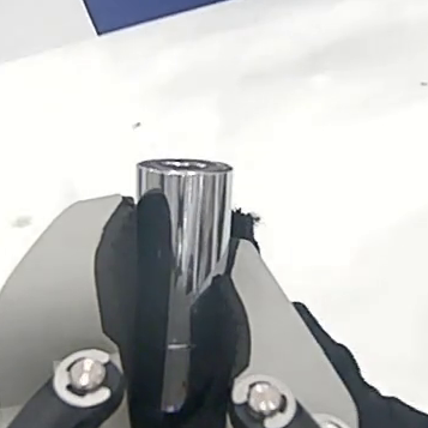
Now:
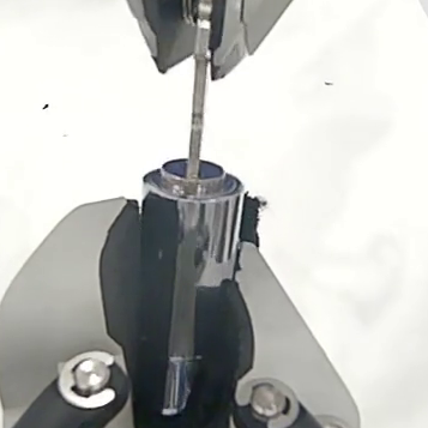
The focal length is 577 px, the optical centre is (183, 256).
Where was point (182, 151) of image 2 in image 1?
[269, 155]
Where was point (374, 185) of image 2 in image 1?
out of view
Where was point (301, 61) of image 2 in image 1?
[395, 69]
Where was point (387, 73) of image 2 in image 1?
out of view
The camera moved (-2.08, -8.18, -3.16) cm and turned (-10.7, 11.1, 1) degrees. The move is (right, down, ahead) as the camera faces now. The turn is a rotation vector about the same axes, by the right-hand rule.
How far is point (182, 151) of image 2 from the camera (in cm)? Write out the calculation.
Same point in image 1: (269, 155)
Lens distortion: small
With the camera's turn undone = (269, 155) rotated by (10.7, -11.1, -1) degrees = (155, 40)
Shift in y = 40 - 151 = -111 px
Pixels from centre = 40 - 256 = -216 px
Depth = (focal length · move down - pixels from centre · move ahead) / shift = (577 · (-8.18) - (-216) · (-3.16)) / (-111) = (-4719.86 - 682.56) / (-111) = -5402.42 / (-111) = 48.7 cm
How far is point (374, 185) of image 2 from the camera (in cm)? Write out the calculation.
Same point in image 1: out of view, so can't triangulate
Depth by eye ≈ 44.4 cm
